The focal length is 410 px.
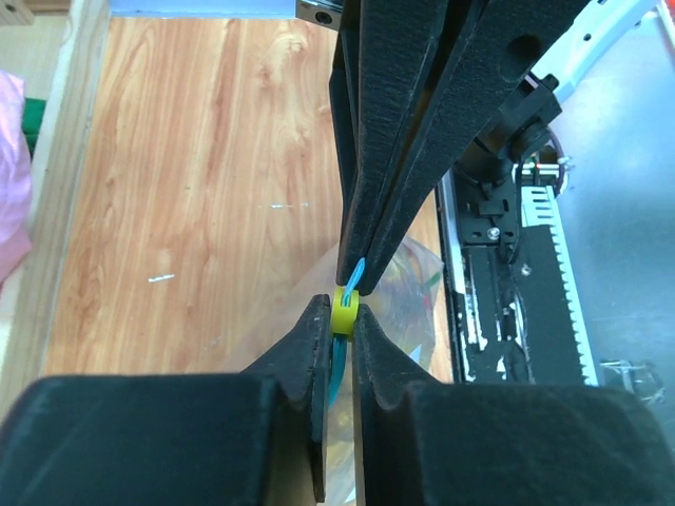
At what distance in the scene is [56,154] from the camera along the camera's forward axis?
16.73 inches

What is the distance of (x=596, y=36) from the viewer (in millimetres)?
315

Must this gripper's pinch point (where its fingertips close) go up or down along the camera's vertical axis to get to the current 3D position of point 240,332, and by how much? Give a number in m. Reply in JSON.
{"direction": "down", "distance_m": 0.056}

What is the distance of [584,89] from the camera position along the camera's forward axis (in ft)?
1.75

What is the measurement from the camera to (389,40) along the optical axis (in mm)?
88

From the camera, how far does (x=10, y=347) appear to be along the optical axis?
0.35m

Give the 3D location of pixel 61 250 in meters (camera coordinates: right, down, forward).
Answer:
(-0.295, -0.007, 0.425)

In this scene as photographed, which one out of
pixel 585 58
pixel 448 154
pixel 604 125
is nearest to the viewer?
pixel 448 154

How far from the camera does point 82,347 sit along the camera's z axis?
39.6cm

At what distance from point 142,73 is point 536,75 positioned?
0.46 metres

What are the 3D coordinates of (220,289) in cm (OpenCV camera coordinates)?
(-12.6, 3.3, 42.2)

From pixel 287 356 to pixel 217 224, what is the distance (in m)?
0.39

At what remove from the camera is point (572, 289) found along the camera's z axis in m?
0.43

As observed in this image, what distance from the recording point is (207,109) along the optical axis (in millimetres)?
504

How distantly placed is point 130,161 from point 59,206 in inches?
3.52

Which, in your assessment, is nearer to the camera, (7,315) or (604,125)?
(7,315)

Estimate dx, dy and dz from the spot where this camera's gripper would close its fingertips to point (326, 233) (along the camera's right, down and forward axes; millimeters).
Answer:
(-18, -44, 299)

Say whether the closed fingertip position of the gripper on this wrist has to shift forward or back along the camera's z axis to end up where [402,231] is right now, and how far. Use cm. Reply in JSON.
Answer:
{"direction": "back", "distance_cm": 3.0}

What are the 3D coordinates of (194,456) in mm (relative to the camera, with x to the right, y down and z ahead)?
(-11, 15, 30)

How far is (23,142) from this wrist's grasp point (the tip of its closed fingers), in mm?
243

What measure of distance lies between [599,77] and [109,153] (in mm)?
629

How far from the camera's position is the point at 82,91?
0.48 meters

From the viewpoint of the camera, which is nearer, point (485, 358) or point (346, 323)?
point (346, 323)

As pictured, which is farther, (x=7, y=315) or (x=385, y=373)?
(x=7, y=315)

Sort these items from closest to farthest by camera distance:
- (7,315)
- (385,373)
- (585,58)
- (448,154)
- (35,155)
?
1. (385,373)
2. (448,154)
3. (585,58)
4. (7,315)
5. (35,155)

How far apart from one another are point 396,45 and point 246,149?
1.390ft

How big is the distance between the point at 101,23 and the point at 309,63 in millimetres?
277
